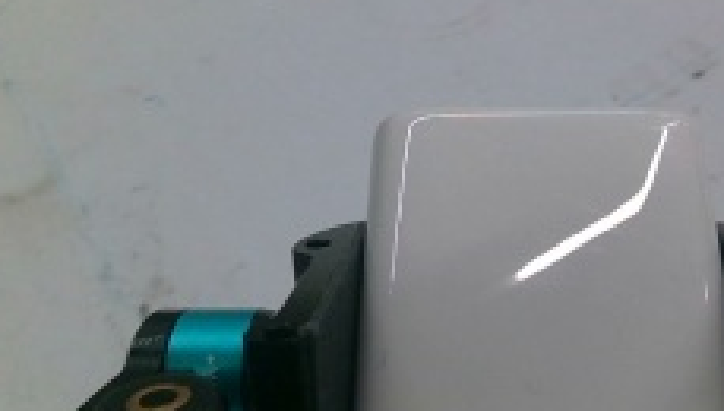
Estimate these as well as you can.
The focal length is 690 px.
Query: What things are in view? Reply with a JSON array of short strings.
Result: ["glossy pale block with rounded corners", "black gripper parts", "teal cylindrical band", "brass-coloured ring", "scuffed pale surface"]
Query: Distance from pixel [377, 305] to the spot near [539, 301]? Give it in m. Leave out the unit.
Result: 0.022
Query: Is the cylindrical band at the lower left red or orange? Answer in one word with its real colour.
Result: Teal
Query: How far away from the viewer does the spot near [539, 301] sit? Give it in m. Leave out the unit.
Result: 0.093
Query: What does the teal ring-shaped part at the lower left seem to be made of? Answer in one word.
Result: Metal
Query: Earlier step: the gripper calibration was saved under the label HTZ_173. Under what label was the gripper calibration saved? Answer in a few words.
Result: Under label HTZ_173
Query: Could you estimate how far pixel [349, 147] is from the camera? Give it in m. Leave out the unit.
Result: 0.217
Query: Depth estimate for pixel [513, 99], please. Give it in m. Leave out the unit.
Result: 0.218
